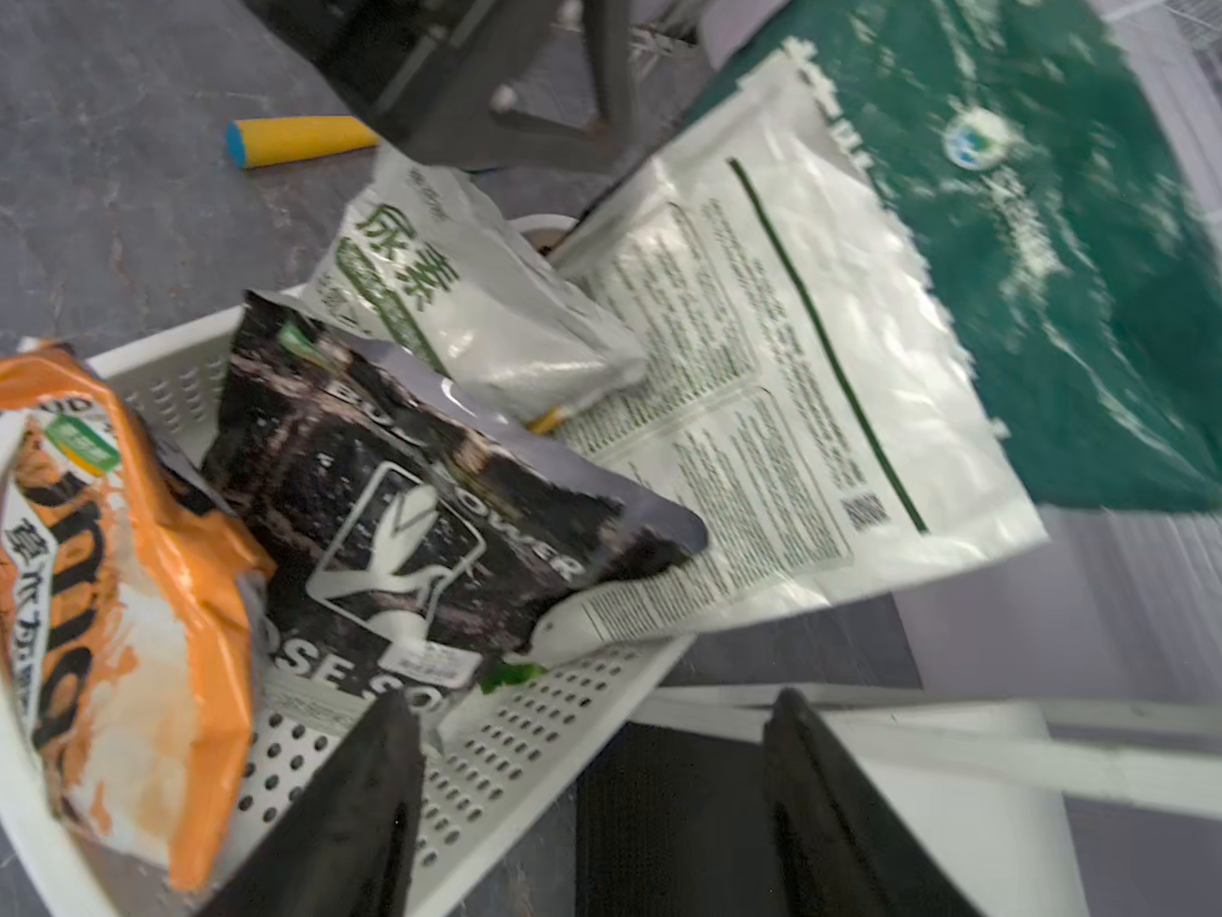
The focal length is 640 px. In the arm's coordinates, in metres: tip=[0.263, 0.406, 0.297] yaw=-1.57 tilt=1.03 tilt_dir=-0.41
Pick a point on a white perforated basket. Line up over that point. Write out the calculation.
White perforated basket: pixel (508, 762)
Where the gripper would land: (285, 703)
Error right in the image ≈ 0.104 m
Error up in the image ≈ -0.023 m
Image right, in the arm's axes = (cos(yaw), sin(yaw)) = (cos(-1.57), sin(-1.57)) = (0.001, -1.000)
Image up, in the arm's axes = (-sin(yaw), cos(yaw)) = (1.000, 0.001)
Move = error right · image right + error up · image up = 0.104 · (0.001, -1.000) + (-0.023) · (1.000, 0.001) = (-0.023, -0.104) m
New position = tip + move = (0.263, 0.406) + (-0.023, -0.104) = (0.240, 0.302) m
Length of the move = √((-0.023)² + (-0.104)²) = 0.107 m
Lined up before moving (within 0.02 m)? 0.107 ≥ 0.02, so no
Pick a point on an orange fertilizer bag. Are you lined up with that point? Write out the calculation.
Orange fertilizer bag: pixel (119, 602)
Where the gripper would land: (285, 703)
Error right in the image ≈ -0.065 m
Error up in the image ≈ 0.026 m
Image right, in the arm's axes = (cos(yaw), sin(yaw)) = (cos(-1.57), sin(-1.57)) = (0.001, -1.000)
Image up, in the arm's axes = (-sin(yaw), cos(yaw)) = (1.000, 0.001)
Move = error right · image right + error up · image up = -0.065 · (0.001, -1.000) + 0.026 · (1.000, 0.001) = (0.026, 0.065) m
New position = tip + move = (0.263, 0.406) + (0.026, 0.065) = (0.289, 0.471) m
Length of the move = √(0.026² + 0.065²) = 0.070 m
Lined up (within 0.02 m)? 0.070 ≥ 0.02, so no
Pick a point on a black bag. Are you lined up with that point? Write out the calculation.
Black bag: pixel (436, 522)
Where the gripper would land: (285, 703)
Error right in the image ≈ 0.031 m
Error up in the image ≈ 0.062 m
Image right, in the arm's axes = (cos(yaw), sin(yaw)) = (cos(-1.57), sin(-1.57)) = (0.001, -1.000)
Image up, in the arm's axes = (-sin(yaw), cos(yaw)) = (1.000, 0.001)
Move = error right · image right + error up · image up = 0.031 · (0.001, -1.000) + 0.062 · (1.000, 0.001) = (0.062, -0.031) m
New position = tip + move = (0.263, 0.406) + (0.062, -0.031) = (0.325, 0.375) m
Length of the move = √(0.062² + (-0.031)²) = 0.069 m
Lined up (within 0.02 m)? 0.069 ≥ 0.02, so no
